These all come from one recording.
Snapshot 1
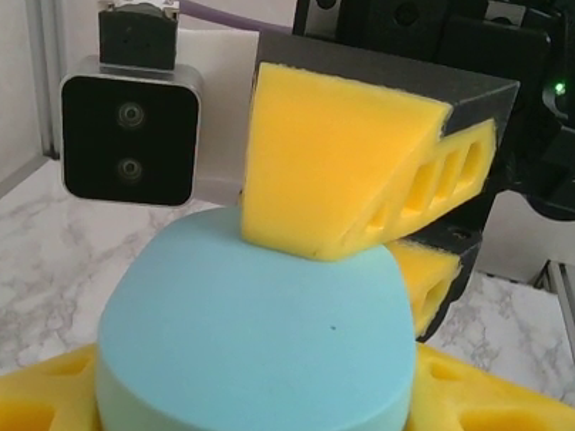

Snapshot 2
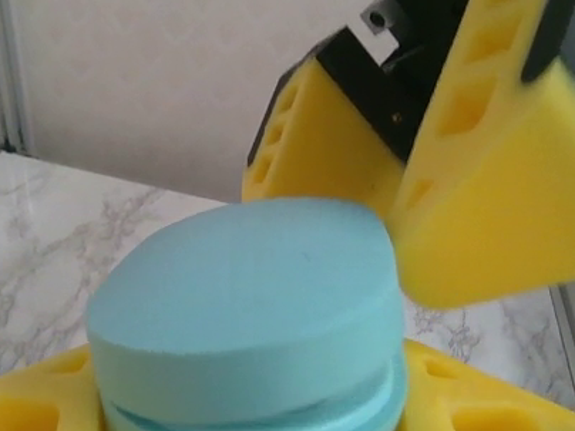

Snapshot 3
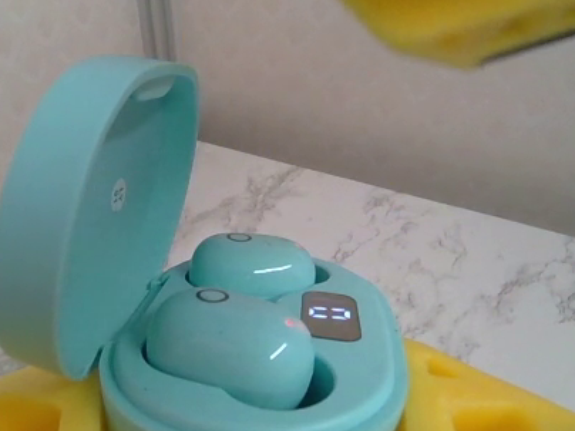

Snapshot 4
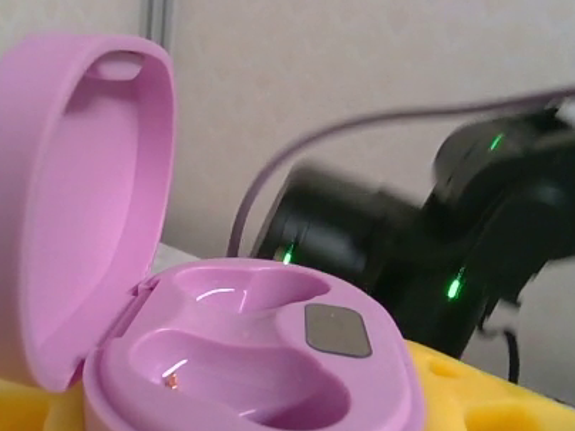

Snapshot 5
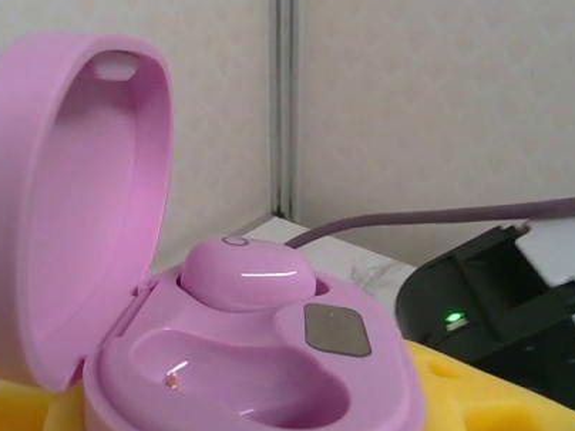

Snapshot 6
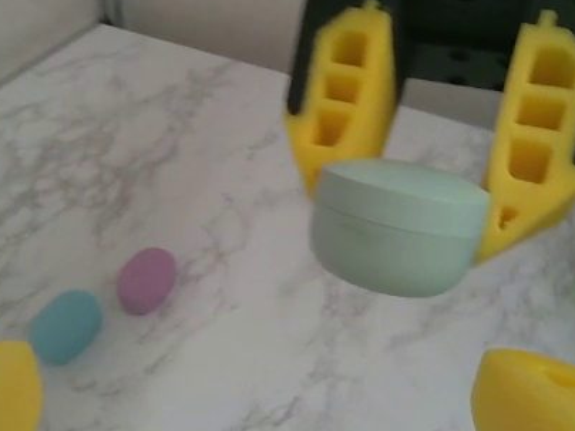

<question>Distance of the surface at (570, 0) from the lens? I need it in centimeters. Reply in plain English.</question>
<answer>Depth: 14.2 cm.</answer>
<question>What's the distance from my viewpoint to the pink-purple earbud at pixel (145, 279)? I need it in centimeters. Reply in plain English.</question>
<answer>The depth is 45.0 cm.</answer>
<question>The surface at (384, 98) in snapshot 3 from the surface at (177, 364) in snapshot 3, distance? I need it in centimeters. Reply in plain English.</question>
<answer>I get 69.0 cm.</answer>
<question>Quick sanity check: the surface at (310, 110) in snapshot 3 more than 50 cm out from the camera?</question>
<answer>yes</answer>
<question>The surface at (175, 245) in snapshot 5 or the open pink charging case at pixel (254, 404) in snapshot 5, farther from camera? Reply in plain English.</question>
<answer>It's the surface at (175, 245) in snapshot 5.</answer>
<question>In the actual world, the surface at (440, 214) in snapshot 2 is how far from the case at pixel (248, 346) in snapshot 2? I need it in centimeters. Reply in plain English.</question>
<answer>Estimated: 4.4 cm.</answer>
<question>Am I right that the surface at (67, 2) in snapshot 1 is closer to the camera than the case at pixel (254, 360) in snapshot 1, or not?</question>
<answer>no</answer>
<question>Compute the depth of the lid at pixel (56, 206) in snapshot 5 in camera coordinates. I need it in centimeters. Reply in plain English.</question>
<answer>About 6.9 cm.</answer>
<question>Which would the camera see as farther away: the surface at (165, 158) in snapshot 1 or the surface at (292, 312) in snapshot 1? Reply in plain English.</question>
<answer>I think the surface at (165, 158) in snapshot 1.</answer>
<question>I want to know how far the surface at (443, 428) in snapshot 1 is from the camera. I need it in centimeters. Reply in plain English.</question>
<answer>Looks like 6.5 cm.</answer>
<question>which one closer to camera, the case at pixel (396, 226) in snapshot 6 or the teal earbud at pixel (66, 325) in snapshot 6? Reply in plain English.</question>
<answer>The case is in front.</answer>
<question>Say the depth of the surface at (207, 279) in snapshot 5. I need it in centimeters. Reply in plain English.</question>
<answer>8.1 cm from the camera.</answer>
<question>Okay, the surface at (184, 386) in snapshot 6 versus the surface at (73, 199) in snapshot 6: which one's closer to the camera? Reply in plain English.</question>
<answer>The surface at (184, 386) in snapshot 6, by the look of it.</answer>
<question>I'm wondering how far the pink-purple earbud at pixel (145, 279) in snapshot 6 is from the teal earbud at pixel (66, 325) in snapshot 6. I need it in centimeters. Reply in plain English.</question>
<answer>Close to 7.2 cm.</answer>
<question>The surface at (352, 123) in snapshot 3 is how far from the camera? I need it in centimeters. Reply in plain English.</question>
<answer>Looks like 75.6 cm.</answer>
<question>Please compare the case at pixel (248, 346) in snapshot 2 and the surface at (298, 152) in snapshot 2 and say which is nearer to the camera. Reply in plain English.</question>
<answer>The case at pixel (248, 346) in snapshot 2 is in front.</answer>
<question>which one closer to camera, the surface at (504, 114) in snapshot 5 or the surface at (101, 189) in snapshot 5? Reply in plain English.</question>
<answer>The surface at (101, 189) in snapshot 5, it seems.</answer>
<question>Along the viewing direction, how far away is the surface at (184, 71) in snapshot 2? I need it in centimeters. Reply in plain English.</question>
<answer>It's roughly 68.5 cm from the lens.</answer>
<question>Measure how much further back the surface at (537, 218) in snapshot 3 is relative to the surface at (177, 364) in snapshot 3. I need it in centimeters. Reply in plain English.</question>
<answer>Looks like 65.6 cm.</answer>
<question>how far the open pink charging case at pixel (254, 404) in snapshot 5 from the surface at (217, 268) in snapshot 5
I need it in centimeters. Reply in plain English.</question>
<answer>It comes to 2.2 cm.</answer>
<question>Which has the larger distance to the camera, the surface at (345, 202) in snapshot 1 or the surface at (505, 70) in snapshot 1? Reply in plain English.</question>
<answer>The surface at (505, 70) in snapshot 1 sits farther back.</answer>
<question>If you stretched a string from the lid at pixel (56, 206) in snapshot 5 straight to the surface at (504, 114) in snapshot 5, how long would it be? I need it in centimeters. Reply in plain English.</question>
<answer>They're about 73.7 cm apart.</answer>
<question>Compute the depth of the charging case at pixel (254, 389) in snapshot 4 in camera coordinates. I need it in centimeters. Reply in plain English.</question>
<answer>It's about 6.4 cm away.</answer>
